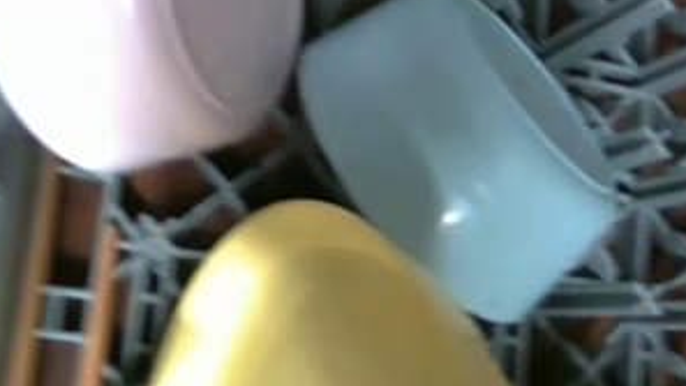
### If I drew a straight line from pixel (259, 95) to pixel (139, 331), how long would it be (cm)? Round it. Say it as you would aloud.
eleven centimetres

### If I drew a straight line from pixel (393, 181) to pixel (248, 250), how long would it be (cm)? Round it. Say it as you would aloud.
five centimetres

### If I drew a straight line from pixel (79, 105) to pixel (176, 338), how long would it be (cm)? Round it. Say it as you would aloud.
nine centimetres

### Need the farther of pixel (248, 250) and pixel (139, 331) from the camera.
pixel (139, 331)

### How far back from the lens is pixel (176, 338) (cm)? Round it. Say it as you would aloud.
twenty-five centimetres

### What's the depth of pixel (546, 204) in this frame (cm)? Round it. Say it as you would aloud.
twenty-three centimetres

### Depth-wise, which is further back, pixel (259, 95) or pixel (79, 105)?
pixel (259, 95)

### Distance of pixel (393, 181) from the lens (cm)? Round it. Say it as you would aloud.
twenty-three centimetres

